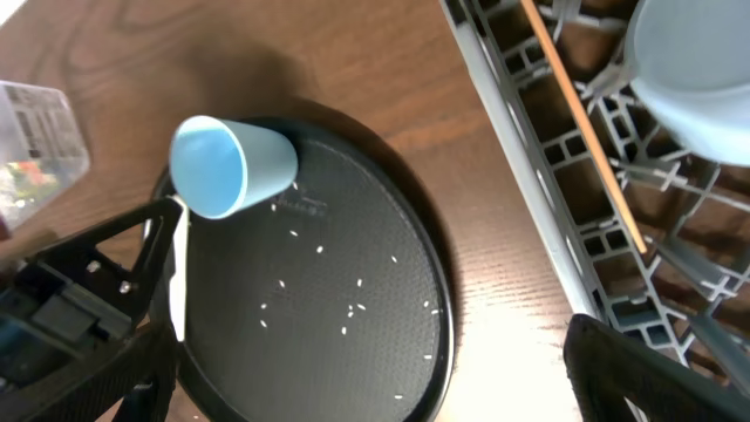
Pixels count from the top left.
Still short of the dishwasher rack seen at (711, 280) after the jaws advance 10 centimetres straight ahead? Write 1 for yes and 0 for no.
0
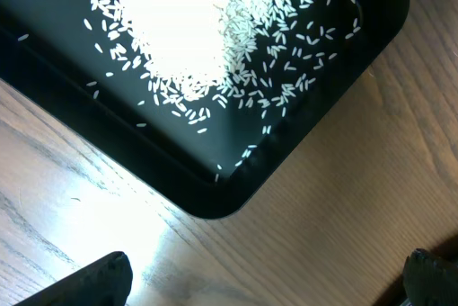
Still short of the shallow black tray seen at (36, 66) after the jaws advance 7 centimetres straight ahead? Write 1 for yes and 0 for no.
1
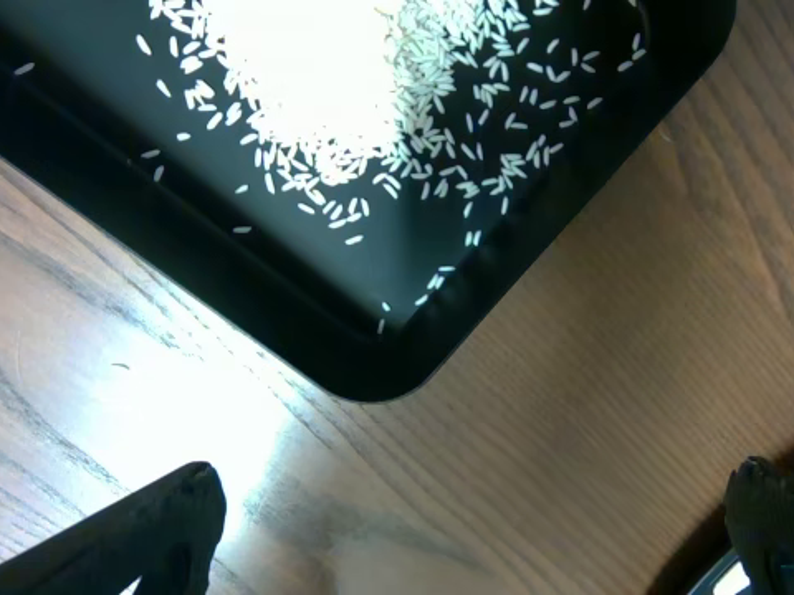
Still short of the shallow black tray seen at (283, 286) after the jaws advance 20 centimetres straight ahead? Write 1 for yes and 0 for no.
0
